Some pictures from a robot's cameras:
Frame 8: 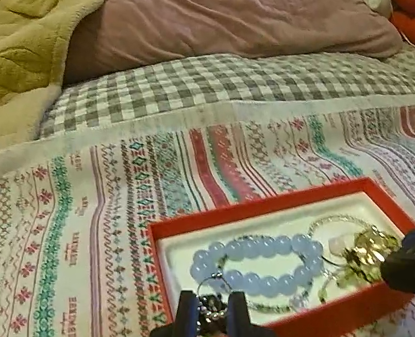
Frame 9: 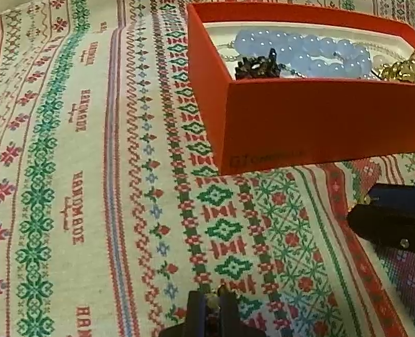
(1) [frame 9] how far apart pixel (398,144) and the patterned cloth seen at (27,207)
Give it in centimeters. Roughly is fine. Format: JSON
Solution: {"answer_cm": 21}
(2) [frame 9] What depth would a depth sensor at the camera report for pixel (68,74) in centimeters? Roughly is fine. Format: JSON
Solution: {"answer_cm": 21}
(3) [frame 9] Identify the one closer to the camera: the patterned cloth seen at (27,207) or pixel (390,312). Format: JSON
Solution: {"answer": "pixel (390,312)"}
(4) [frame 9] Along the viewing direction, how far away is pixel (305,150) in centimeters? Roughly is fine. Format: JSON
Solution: {"answer_cm": 16}
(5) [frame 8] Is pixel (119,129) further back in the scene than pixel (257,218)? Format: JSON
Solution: {"answer": true}
